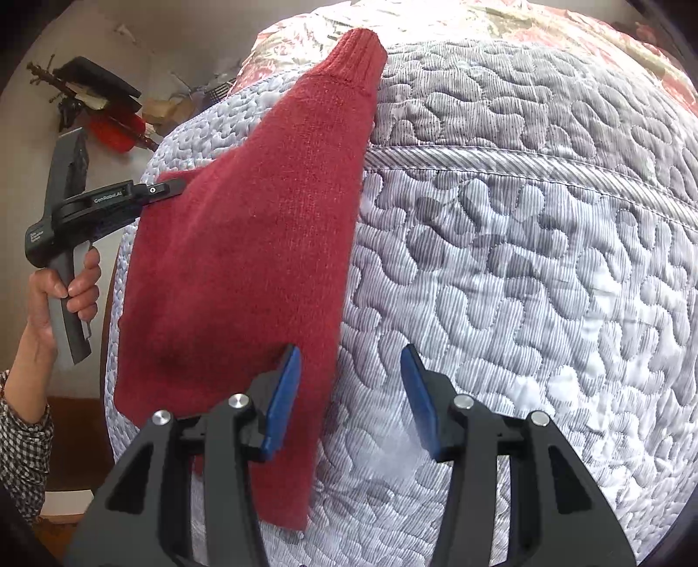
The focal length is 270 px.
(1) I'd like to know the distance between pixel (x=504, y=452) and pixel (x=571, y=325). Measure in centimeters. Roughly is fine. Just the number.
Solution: 11
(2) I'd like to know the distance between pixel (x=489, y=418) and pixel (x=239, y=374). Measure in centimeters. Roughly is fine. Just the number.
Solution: 13
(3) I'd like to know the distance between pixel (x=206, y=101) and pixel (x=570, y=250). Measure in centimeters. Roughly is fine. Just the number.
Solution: 237
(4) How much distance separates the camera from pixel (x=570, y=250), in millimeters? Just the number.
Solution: 128
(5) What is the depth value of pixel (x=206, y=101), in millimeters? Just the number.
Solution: 1511
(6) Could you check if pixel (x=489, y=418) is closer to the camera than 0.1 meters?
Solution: yep
